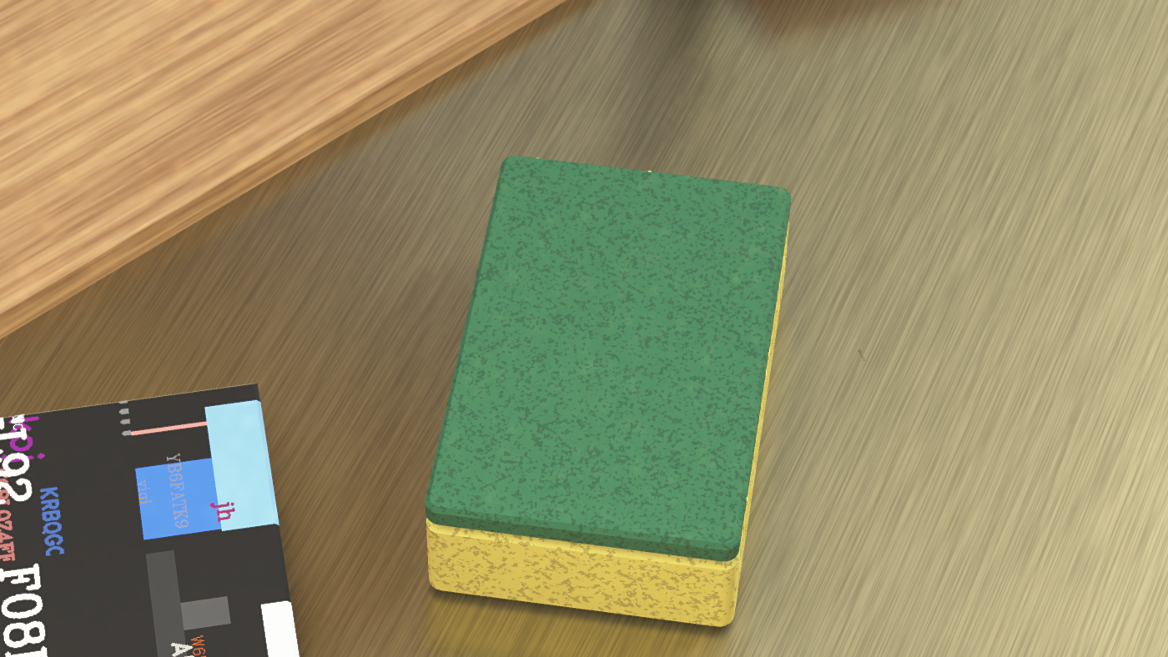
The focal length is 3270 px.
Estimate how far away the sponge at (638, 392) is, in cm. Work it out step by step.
Real size ≈ 6.6 cm
Edges: (456, 365), (764, 411)
Size in pixels = √((764 - 456)² + (411 - 365)²) = 311 px
Distance from the camera = focal length · real size / size in pixels = 3270 · 6.6 / 311 = 69.4 cm
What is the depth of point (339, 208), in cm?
76.2
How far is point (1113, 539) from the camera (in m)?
0.704
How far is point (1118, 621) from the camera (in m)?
0.690
